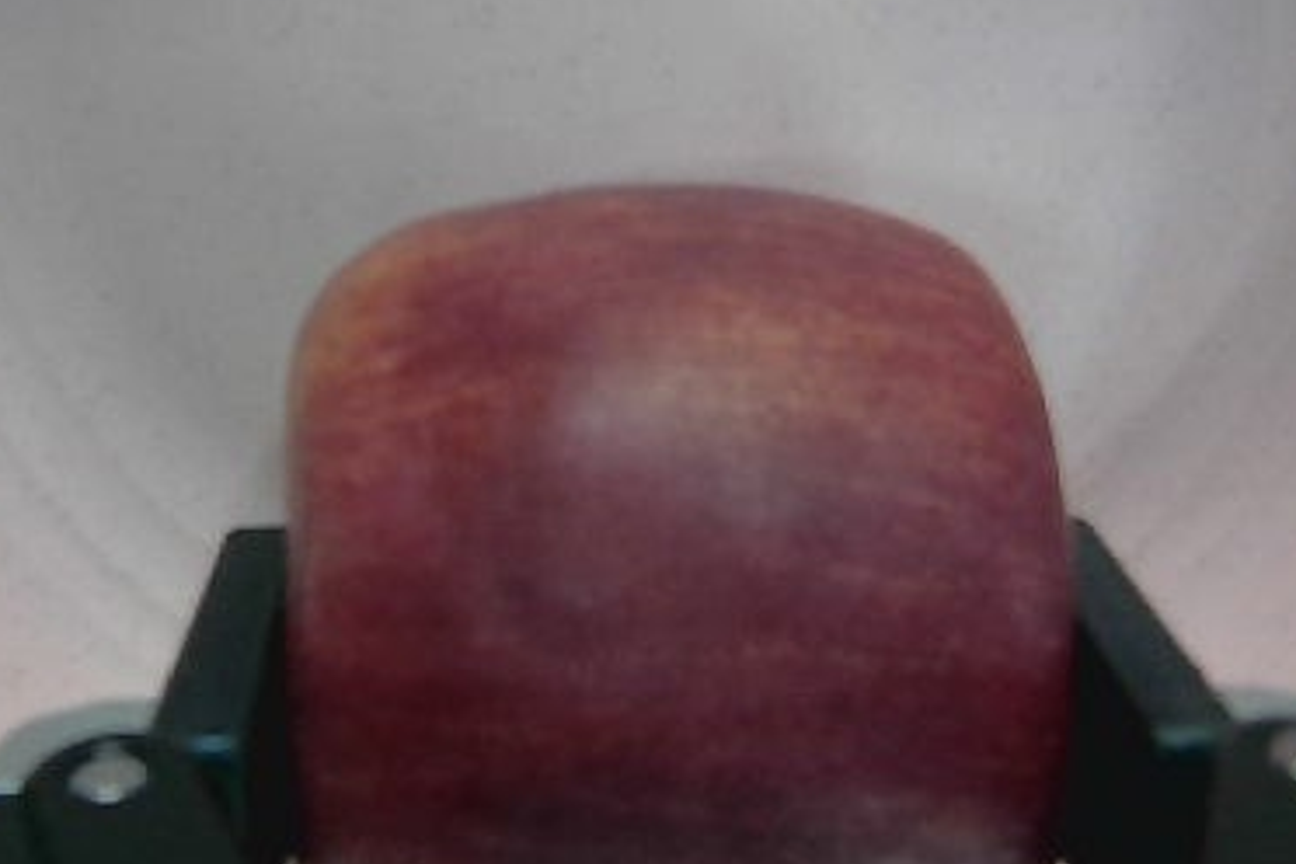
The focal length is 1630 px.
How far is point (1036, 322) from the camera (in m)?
0.19
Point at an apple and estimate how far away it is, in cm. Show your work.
Location: (684, 607)
Edges: (290, 607), (1071, 607)
Size in the image = 1071 - 290 = 781 px
Real size: about 6.1 cm
Distance from the camera = focal length * real size / size in the image = 1630 * 6.1 / 781 = 12.7 cm
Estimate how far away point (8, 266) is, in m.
0.18
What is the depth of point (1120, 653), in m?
0.12
